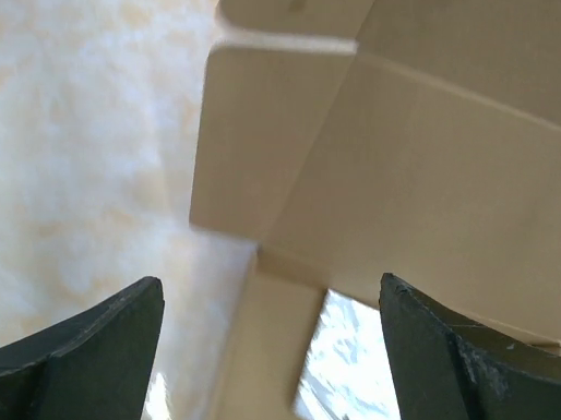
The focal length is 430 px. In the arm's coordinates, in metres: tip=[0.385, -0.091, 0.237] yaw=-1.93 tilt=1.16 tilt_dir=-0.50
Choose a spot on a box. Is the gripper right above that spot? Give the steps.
Box: pixel (437, 155)
Going straight down, the gripper lands at: (193, 321)
Gap right in the image ≈ 0.088 m
Gap up in the image ≈ 0.067 m
Image right, in the arm's axes = (cos(yaw), sin(yaw)) = (cos(-1.93), sin(-1.93)) = (-0.352, -0.936)
Image up, in the arm's axes = (-sin(yaw), cos(yaw)) = (0.936, -0.352)
Move = gap right * image right + gap up * image up = 0.088 * (-0.352, -0.936) + 0.067 * (0.936, -0.352) = (0.032, -0.106) m
New position = tip + move = (0.385, -0.091) + (0.032, -0.106) = (0.417, -0.197) m
Length of the move = sqrt(0.032^2 + (-0.106)^2) = 0.111 m
Lined up (within 0.02 m)? 0.111 >= 0.02, so no
